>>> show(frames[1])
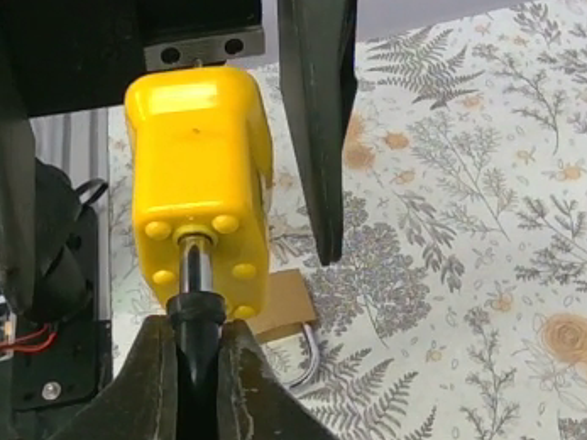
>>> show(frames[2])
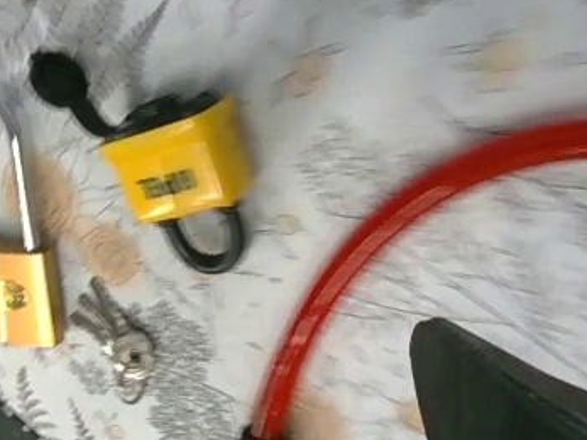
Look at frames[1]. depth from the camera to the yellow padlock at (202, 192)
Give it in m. 0.133 m.
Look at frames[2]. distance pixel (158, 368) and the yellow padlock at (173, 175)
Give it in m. 0.103 m.
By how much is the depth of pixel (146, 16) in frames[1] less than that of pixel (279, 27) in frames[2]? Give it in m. 0.047 m.
